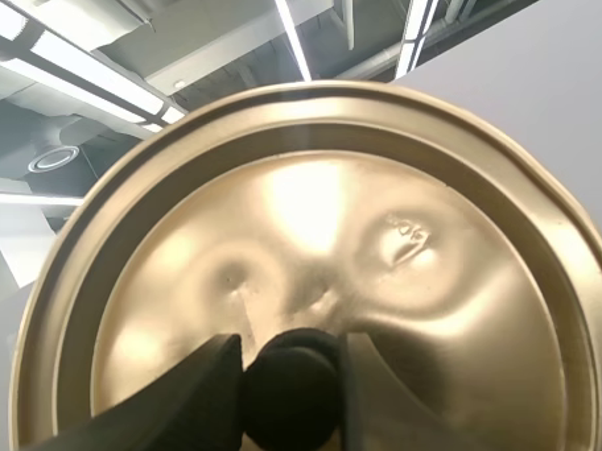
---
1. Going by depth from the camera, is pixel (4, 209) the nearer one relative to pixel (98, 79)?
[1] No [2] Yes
[1]
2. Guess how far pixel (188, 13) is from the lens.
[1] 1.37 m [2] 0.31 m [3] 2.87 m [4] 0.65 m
[3]
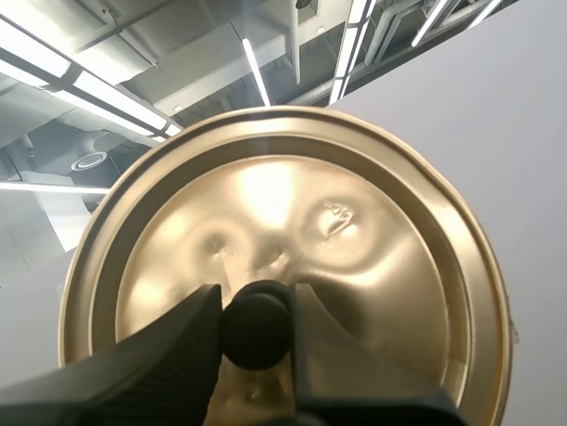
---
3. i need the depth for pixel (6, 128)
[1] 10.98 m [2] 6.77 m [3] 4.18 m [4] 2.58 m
[4]
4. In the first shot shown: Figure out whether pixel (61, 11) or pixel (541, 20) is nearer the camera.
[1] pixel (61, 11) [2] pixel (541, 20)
[2]
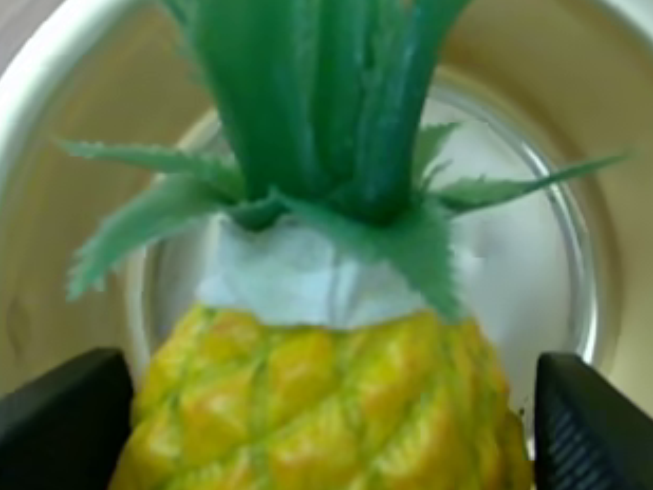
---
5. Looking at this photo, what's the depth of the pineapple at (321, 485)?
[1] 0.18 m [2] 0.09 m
[2]
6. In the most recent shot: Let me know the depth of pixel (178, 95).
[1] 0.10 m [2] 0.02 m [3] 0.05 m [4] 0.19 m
[4]
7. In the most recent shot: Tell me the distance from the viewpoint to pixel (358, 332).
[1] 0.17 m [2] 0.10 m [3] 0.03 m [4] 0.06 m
[2]
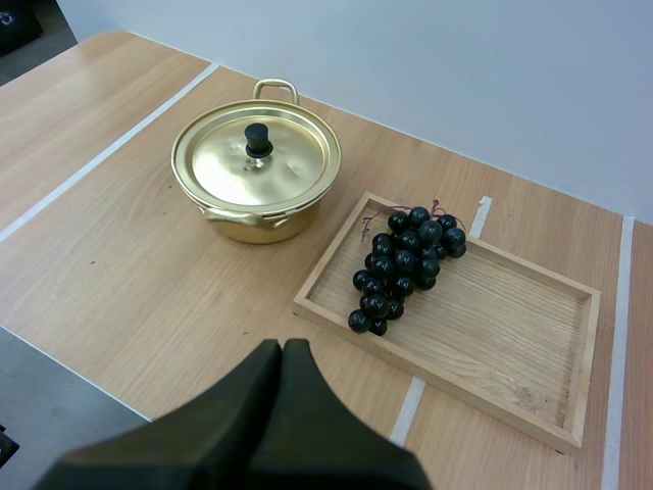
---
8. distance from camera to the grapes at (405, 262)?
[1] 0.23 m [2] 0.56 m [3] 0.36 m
[3]
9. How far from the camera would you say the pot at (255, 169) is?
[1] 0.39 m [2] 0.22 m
[1]
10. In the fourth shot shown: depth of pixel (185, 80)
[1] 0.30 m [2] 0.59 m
[2]
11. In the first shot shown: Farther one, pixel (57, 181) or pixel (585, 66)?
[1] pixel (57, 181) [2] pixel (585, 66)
[1]
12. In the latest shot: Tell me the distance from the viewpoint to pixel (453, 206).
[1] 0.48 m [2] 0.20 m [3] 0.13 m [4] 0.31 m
[1]
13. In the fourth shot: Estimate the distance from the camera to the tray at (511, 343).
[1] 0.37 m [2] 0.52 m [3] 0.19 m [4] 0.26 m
[1]
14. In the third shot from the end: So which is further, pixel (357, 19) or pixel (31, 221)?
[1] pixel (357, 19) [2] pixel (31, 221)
[2]
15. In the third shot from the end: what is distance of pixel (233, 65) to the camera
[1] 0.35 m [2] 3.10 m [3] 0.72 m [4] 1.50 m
[2]
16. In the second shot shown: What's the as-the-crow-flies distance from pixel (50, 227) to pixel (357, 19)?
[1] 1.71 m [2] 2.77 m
[2]
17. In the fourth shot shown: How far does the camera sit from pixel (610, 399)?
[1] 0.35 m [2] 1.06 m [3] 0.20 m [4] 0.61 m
[1]
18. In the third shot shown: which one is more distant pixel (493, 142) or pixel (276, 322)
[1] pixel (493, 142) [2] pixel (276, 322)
[1]
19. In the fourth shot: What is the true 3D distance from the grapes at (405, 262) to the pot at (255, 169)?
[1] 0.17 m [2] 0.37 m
[1]
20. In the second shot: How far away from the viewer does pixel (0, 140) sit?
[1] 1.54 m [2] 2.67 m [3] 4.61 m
[2]
